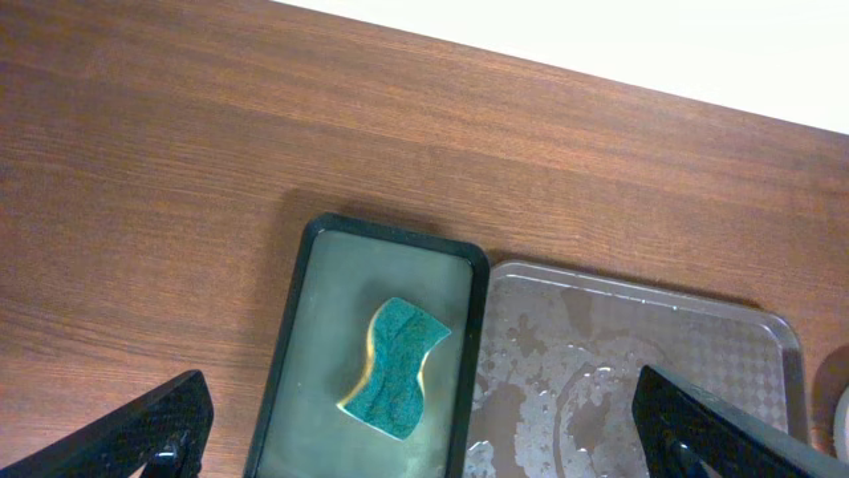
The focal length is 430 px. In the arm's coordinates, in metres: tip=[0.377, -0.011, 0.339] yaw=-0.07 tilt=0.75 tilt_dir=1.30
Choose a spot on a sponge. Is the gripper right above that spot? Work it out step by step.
Sponge: pixel (385, 402)
Spot straight below the gripper: (356, 366)
Error right in the picture ≈ 0.027 m
Error up in the picture ≈ -0.031 m
Picture right, in the arm's axes = (cos(yaw), sin(yaw)) = (cos(-0.07), sin(-0.07)) = (0.998, -0.070)
Picture up, in the arm's axes = (-sin(yaw), cos(yaw)) = (0.070, 0.998)
Move = error right * picture right + error up * picture up = 0.027 * (0.998, -0.070) + (-0.031) * (0.070, 0.998) = (0.025, -0.033) m
Goal = tip + move = (0.377, -0.011) + (0.025, -0.033) = (0.402, -0.044) m
Distance to move = sqrt(0.025^2 + (-0.033)^2) = 0.041 m
Lined up (within 0.02 m)? 0.041 >= 0.02, so no
